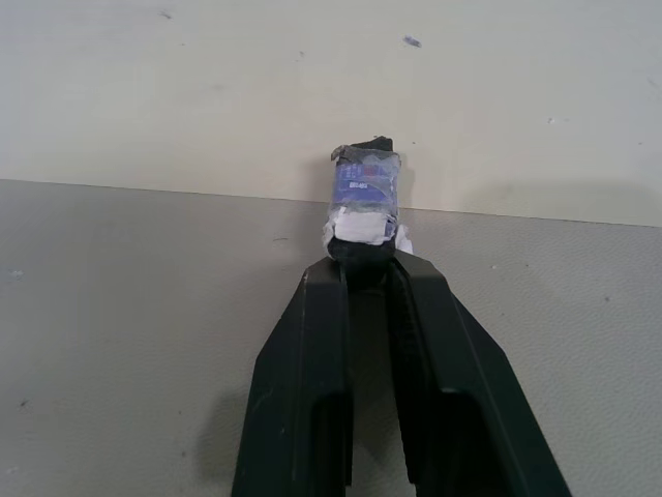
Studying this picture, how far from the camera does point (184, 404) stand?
0.09 m

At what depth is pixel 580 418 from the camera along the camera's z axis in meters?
0.09

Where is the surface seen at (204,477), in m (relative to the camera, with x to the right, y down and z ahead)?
(-0.023, 0.044, 0.077)

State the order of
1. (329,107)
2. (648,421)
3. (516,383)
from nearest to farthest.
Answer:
(516,383) < (648,421) < (329,107)

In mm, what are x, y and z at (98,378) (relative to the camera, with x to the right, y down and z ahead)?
(-51, 30, 92)

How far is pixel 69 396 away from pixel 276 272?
0.181 ft

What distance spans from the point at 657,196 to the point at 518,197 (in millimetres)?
41

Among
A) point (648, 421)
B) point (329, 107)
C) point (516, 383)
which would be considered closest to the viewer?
point (516, 383)

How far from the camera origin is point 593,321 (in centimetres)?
10.2

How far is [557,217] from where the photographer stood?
12.6 centimetres

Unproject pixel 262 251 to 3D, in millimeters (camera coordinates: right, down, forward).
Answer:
(-18, 1, 117)

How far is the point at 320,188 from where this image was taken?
0.13 meters

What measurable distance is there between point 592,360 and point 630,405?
11 millimetres

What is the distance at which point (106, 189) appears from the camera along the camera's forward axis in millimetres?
135

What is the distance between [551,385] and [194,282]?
0.298 ft

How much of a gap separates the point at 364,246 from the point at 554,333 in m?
0.05

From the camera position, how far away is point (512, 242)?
4.69 inches

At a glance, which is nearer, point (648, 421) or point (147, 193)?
point (648, 421)

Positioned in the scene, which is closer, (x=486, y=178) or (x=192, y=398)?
(x=192, y=398)

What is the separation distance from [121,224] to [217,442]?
3.03 inches

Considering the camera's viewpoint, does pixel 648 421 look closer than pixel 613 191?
Yes

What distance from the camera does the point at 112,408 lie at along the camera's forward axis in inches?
3.42

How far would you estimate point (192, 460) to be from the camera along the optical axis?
0.08 meters
